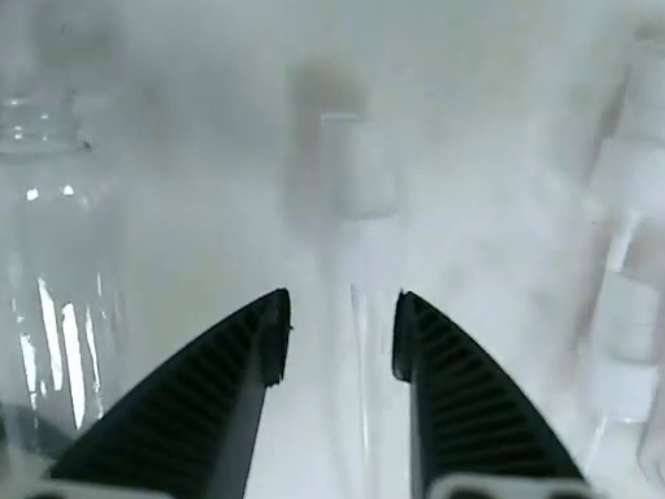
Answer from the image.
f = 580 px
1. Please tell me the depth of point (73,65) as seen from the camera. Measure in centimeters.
15.9
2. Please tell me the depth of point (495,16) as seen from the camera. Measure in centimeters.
15.8
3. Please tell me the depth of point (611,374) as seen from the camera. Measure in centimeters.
19.1
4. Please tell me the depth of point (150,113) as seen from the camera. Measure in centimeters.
16.3
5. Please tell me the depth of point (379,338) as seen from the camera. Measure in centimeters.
18.5
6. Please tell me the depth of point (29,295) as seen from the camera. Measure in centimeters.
17.7
